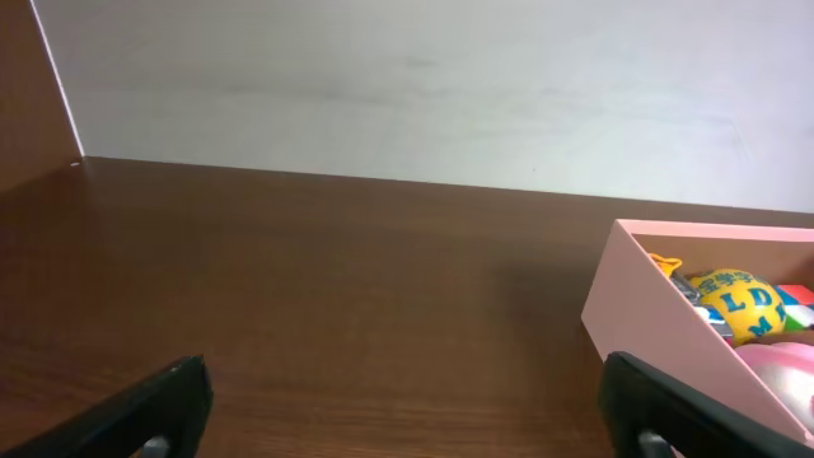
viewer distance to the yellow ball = 30.9 centimetres
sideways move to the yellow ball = Right by 25.2 centimetres
